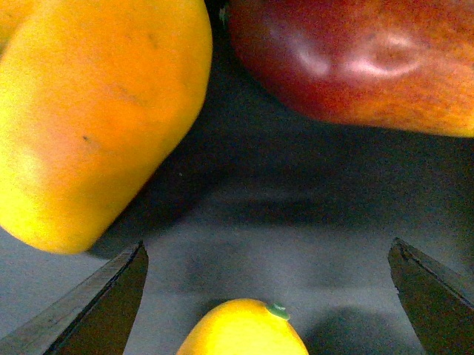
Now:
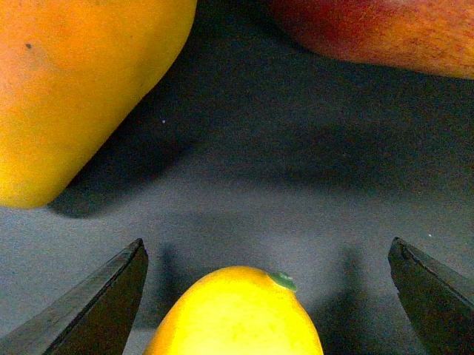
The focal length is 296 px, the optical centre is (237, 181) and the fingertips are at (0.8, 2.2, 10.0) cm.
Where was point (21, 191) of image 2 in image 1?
[69, 241]
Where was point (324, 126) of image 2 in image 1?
[318, 173]
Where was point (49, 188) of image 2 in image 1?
[91, 238]
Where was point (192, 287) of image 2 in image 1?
[204, 318]
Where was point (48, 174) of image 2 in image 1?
[90, 228]
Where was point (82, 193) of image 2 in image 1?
[113, 240]
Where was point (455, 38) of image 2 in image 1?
[416, 110]
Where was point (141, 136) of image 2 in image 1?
[161, 192]
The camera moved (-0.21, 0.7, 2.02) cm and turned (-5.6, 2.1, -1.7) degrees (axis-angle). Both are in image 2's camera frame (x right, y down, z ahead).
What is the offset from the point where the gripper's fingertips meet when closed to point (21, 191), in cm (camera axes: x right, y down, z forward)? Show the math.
Same point in image 1: (69, 241)
Lens distortion: small
Without the rotation = (69, 241) rotated by (5.6, -2.1, 1.7) degrees = (56, 207)
Shift in x = 56 - 21 = 35 px
Pixels from centre = 56 - 237 = -181 px
Depth = (focal length · move right - pixels from centre · move ahead) / shift = (296 · (-0.21) - (-181) · 2.02) / 35 = (-62.16 - (-365.62)) / 35 = 303.46 / 35 = 8.7 cm
Right of the camera = (x - centre x) · depth / focal length = (21 - 237) · 8.7 / 296 = -6.3 cm
Down from the camera = (y - centre y) · depth / focal length = (191 - 181) · 8.7 / 296 = 0.3 cm
From the fingertips = (right, down, depth) - fingertips = (-6.3, 0.3, 8.7) - (0.8, 2.2, 10.0) = (-7.1, -1.9, -1.3) cm
Between the fingers? no
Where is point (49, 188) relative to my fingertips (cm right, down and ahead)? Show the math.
Same point in image 1: (91, 238)
Lens distortion: small
Without the rotation = (91, 238) rotated by (5.6, -2.1, 1.7) degrees = (78, 205)
Shift in x = 78 - 49 = 29 px
Pixels from centre = 78 - 237 = -159 px
Depth = (focal length · move right - pixels from centre · move ahead) / shift = (296 · (-0.21) - (-159) · 2.02) / 29 = (-62.16 - (-321.18)) / 29 = 259.02 / 29 = 8.9 cm
Right of the camera = (x - centre x) · depth / focal length = (49 - 237) · 8.9 / 296 = -5.7 cm
Down from the camera = (y - centre y) · depth / focal length = (188 - 181) · 8.9 / 296 = 0.2 cm
From the fingertips = (right, down, depth) - fingertips = (-5.7, 0.2, 8.9) - (0.8, 2.2, 10.0) = (-6.5, -2.0, -1.1) cm
Between the fingers? no
